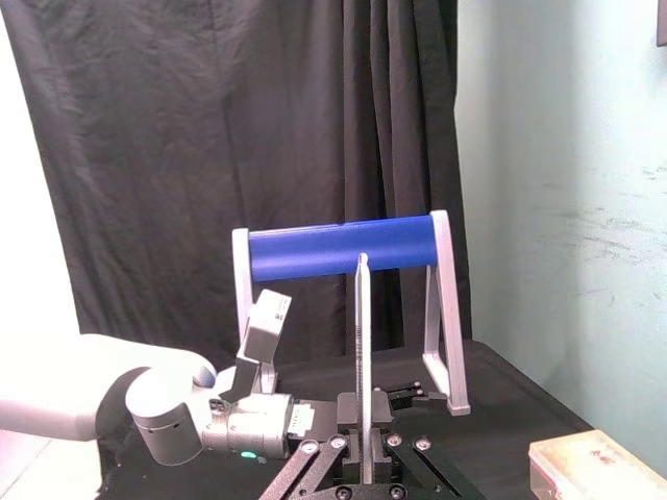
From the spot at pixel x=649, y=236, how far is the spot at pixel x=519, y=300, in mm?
457 millimeters.

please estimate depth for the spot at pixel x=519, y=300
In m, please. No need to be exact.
1.13 meters.

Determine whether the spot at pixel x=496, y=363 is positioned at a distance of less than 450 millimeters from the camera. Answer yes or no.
No.

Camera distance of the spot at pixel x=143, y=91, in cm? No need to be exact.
125 centimeters.

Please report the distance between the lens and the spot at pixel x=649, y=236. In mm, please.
701 millimeters.

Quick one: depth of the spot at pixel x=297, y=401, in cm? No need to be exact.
39 centimeters.

